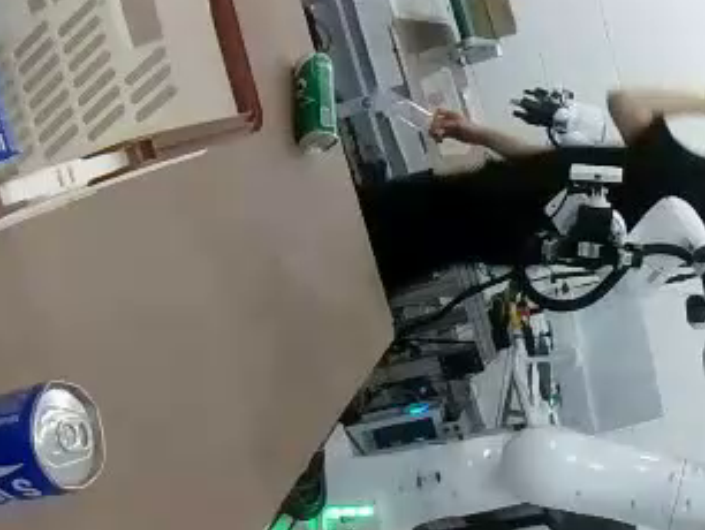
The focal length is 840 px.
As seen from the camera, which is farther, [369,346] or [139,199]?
[369,346]

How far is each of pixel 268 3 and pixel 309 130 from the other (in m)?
0.19

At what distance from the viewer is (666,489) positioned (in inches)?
40.33

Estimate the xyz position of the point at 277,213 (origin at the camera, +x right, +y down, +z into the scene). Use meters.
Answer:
(-0.089, -0.062, 0.987)

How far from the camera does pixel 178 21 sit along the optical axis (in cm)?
46.1

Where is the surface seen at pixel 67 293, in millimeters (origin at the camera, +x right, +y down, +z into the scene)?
(-211, 17, 598)

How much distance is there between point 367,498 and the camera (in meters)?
1.17

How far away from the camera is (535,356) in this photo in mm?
3299

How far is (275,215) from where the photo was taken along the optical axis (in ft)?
3.23

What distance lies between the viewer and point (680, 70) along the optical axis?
4.11 metres

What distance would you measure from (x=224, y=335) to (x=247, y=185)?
19.9 centimetres

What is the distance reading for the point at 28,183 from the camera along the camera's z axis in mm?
280

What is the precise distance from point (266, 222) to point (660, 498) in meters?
0.62

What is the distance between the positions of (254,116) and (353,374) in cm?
66.8

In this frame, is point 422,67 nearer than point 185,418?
No

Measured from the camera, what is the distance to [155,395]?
2.220 feet

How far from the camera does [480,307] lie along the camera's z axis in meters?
2.80

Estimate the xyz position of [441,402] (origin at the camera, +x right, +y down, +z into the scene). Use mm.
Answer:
(361, 561, 3387)

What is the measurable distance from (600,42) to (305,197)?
3.61 m

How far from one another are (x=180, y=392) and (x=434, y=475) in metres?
0.54

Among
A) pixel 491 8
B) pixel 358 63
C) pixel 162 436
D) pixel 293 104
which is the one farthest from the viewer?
pixel 358 63

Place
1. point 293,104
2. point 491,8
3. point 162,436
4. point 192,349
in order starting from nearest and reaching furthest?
1. point 162,436
2. point 192,349
3. point 293,104
4. point 491,8
